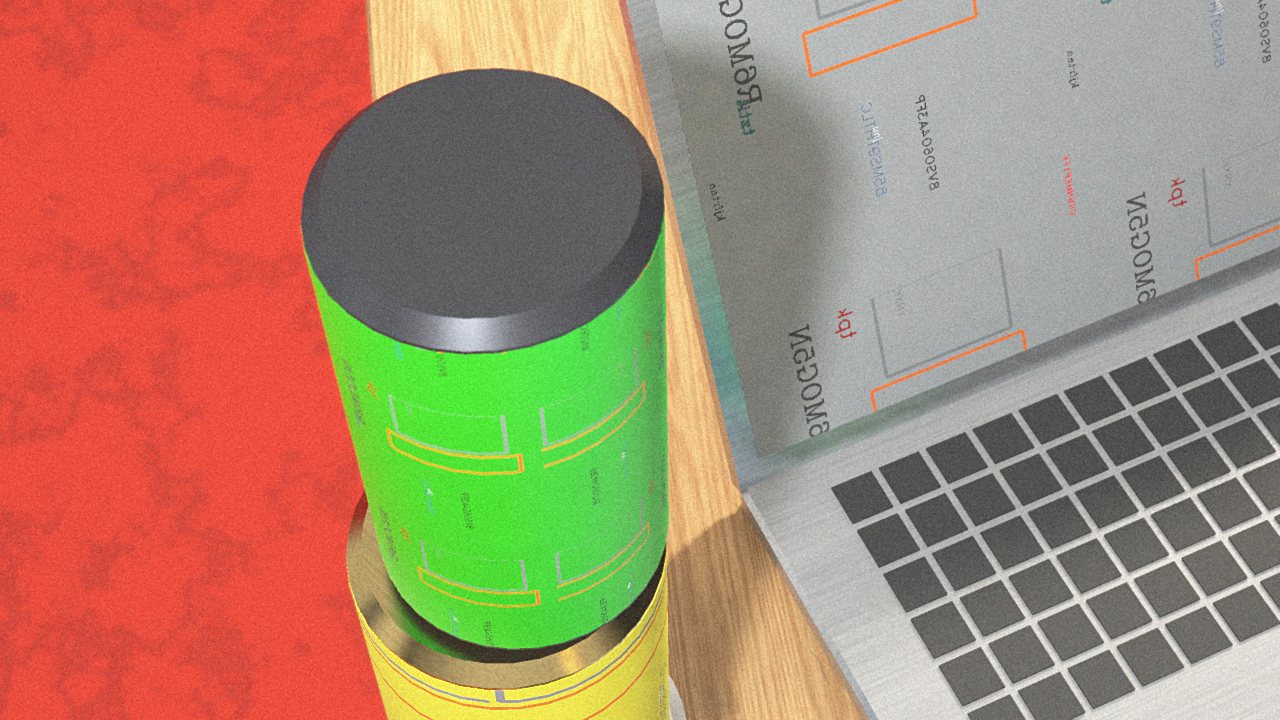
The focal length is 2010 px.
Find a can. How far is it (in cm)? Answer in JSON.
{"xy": [500, 347], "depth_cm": 34.6}
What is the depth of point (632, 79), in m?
0.836
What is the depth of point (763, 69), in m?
0.646
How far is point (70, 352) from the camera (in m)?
1.637
